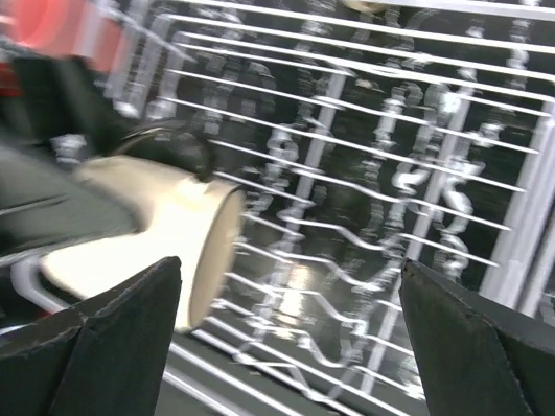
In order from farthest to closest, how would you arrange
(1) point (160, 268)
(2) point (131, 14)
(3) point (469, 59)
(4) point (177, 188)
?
(2) point (131, 14), (3) point (469, 59), (4) point (177, 188), (1) point (160, 268)

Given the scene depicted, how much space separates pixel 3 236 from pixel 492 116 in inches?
13.99

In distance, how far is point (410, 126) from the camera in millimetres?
365

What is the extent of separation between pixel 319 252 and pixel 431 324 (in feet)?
0.905

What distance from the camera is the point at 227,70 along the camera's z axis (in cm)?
45.3

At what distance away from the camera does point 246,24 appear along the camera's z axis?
44.9 cm

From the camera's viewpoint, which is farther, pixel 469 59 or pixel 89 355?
pixel 469 59

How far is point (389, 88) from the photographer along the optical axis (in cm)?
37.6

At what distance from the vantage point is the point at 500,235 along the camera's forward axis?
0.326 metres

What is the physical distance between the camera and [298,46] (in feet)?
1.377

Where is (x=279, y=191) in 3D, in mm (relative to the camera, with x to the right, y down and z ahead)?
(2, -16, 413)

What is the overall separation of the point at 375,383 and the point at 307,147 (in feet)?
0.747

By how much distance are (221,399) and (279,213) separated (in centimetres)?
20.1

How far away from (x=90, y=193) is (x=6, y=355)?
0.137 metres

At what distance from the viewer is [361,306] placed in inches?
14.51

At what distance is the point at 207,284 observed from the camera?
0.749 ft

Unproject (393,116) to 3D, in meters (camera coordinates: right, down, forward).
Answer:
(0.106, -0.084, 0.372)

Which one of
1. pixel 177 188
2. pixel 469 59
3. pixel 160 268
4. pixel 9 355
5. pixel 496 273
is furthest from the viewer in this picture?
pixel 469 59

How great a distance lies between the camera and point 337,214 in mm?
386

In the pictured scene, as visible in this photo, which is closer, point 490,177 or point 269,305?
point 490,177

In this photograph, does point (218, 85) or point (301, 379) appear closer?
point (301, 379)

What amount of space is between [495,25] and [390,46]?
8.9cm

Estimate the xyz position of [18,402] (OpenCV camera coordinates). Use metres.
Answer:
(-0.041, 0.031, 0.064)
